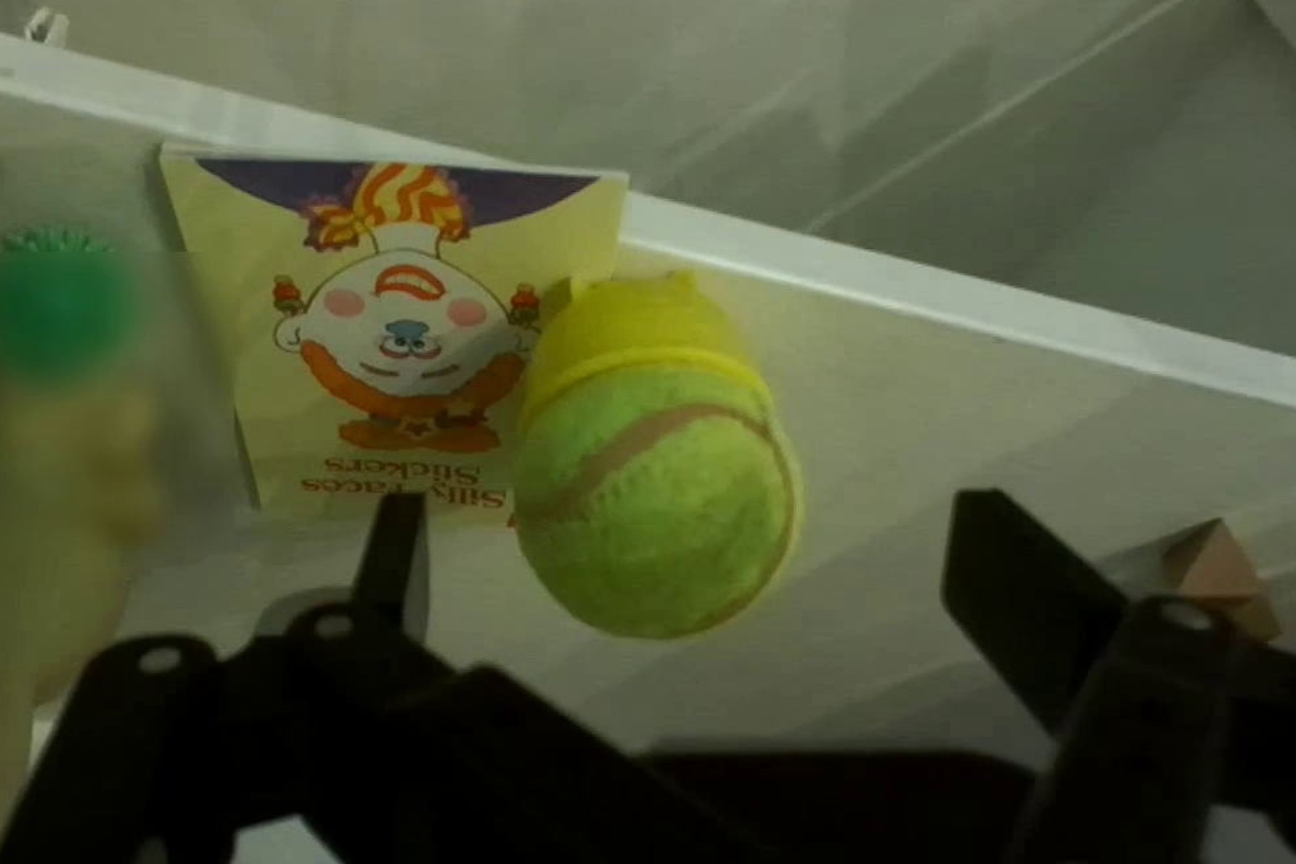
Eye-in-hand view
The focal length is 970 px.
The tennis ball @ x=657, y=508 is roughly 0.059 m across.
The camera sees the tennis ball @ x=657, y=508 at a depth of 0.190 m.
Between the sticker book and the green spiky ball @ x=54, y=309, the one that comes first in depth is the green spiky ball.
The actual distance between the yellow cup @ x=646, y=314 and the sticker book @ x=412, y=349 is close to 0.070 m.
